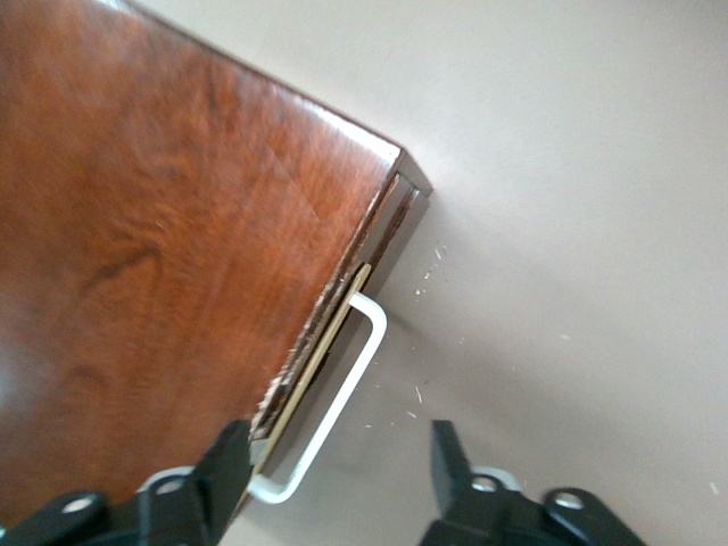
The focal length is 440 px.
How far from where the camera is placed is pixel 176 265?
248 millimetres

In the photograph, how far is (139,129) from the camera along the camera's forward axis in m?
0.244

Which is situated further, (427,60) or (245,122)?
(427,60)

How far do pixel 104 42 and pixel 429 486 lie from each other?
0.454m

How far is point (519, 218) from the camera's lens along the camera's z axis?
1.330 feet

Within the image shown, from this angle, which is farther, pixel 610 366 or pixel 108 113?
pixel 610 366

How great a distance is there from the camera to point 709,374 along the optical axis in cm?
38.5

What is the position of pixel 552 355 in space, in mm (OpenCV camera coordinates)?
(173, 73, 412)

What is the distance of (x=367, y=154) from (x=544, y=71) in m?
0.260

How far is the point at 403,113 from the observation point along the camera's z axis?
1.371ft

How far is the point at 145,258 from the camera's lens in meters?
0.252

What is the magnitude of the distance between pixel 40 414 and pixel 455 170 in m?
0.373

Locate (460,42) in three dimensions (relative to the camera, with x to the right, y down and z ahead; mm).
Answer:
(85, -215, 400)

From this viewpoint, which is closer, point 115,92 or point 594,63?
point 115,92

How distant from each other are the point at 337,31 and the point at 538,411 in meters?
0.414

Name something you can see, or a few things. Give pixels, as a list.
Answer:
- white metal U-shaped handle [338,398]
- drawer [330,342]

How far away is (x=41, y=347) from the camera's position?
0.901 ft

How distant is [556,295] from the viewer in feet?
1.331
